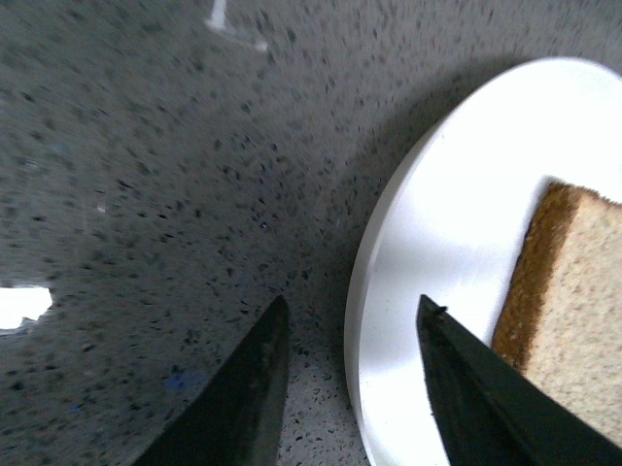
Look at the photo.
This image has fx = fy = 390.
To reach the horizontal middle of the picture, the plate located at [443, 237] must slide left.
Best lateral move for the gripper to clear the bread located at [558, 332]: left.
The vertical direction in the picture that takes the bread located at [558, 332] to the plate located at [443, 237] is up.
